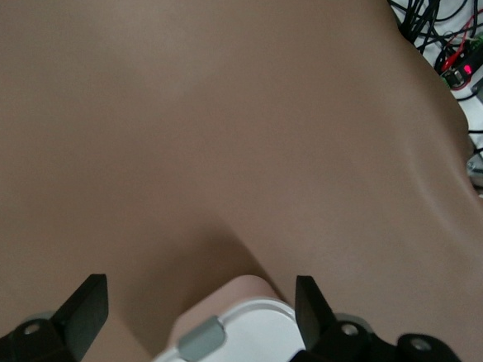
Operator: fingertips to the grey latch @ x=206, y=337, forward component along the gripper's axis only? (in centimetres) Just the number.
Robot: 22.6
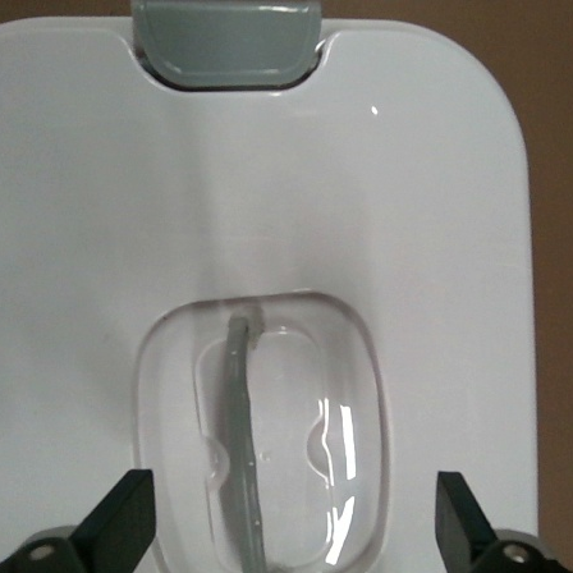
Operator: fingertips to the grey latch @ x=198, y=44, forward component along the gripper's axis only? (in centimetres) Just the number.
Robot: 1.7
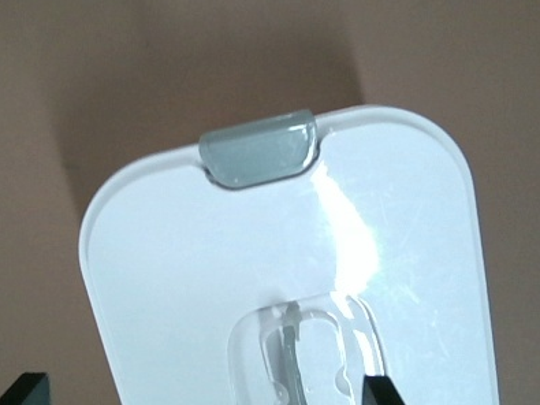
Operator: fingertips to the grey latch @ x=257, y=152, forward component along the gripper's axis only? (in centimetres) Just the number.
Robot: 13.5
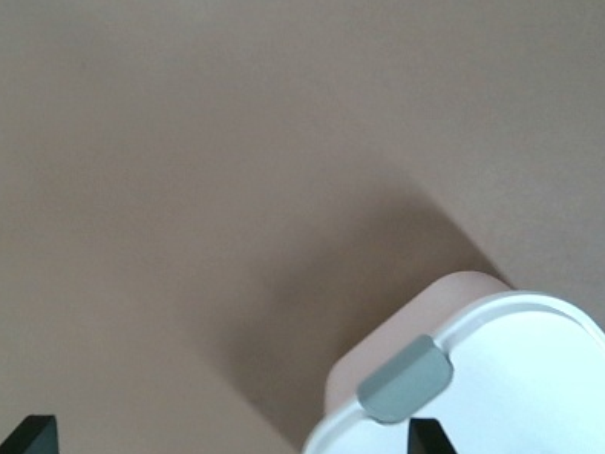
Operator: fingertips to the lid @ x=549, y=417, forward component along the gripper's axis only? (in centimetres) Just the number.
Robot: 22.9
